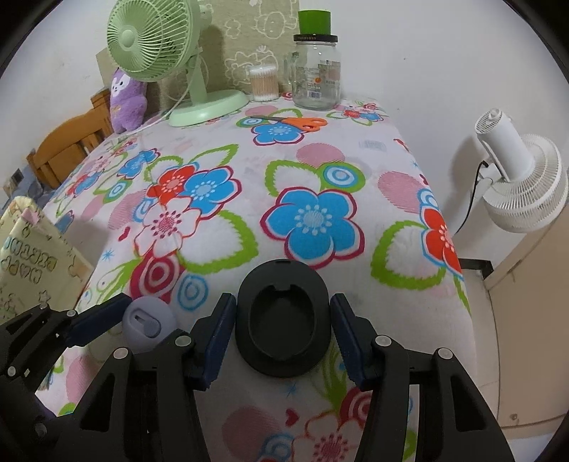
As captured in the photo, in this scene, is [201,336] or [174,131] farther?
[174,131]

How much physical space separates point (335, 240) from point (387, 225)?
4.8 centimetres

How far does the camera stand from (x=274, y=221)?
0.174 meters

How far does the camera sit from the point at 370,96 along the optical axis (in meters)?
0.396

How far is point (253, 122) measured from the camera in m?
0.308

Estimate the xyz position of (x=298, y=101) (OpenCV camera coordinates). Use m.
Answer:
(0.027, -0.251, 0.330)

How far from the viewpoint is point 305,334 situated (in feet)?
0.348

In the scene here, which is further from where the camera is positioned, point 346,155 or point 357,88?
point 357,88

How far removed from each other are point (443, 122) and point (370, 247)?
0.528 meters

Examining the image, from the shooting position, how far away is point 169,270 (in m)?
0.152

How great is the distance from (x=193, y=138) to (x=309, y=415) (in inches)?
14.22

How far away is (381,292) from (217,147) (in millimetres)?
257

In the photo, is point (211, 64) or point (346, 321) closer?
point (346, 321)

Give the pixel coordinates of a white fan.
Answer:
(516,178)

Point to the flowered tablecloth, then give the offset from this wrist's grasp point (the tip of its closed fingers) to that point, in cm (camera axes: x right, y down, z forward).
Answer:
[309,217], offset (2.1, -5.8, 4.6)

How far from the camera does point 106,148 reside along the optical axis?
1.190ft

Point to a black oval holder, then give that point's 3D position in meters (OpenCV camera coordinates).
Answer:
(283, 320), at (0.000, 0.041, 0.113)

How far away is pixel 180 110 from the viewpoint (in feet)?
1.164

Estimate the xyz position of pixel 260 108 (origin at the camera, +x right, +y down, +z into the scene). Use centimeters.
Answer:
(-4.2, -25.0, 34.8)

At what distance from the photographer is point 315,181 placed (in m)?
0.203
